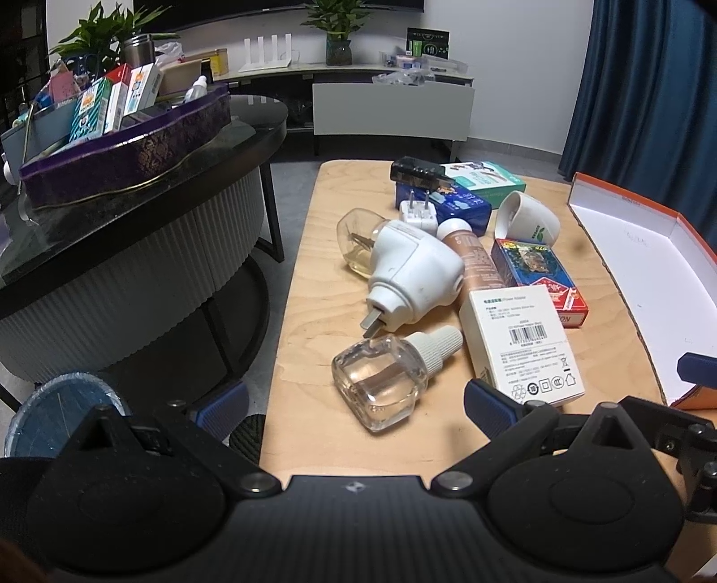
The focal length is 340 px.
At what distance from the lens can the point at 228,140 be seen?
14.58 inches

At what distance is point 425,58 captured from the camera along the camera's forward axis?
3.937 ft

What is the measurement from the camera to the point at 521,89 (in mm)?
1376

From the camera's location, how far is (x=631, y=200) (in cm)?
35.5

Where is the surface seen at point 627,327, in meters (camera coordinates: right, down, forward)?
(0.245, 0.018, 0.232)

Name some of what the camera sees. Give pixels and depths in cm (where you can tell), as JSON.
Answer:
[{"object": "white charger", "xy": [419, 215], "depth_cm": 26.0}, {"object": "wooden table", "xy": [305, 287], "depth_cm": 26.0}, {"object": "brown tube", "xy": [475, 255], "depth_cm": 24.4}, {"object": "blue box", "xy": [462, 204], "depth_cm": 29.8}, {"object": "white adapter box", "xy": [524, 345], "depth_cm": 17.6}, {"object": "red-blue card box", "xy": [538, 278]}]

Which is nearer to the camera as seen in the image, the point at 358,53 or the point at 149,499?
the point at 149,499

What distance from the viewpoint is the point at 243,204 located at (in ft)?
1.593

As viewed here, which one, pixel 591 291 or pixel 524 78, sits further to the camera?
pixel 524 78

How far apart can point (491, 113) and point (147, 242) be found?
71.94 inches

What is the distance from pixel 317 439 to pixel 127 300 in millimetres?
317

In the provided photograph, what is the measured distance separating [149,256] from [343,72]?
1.141m

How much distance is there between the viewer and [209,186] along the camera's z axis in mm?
315

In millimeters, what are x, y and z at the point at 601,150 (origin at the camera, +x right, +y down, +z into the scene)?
(1260, -811, 1250)

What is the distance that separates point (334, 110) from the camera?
1095 millimetres

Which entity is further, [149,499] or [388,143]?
[388,143]

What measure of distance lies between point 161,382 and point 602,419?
668 millimetres

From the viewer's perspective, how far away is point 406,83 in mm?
1055
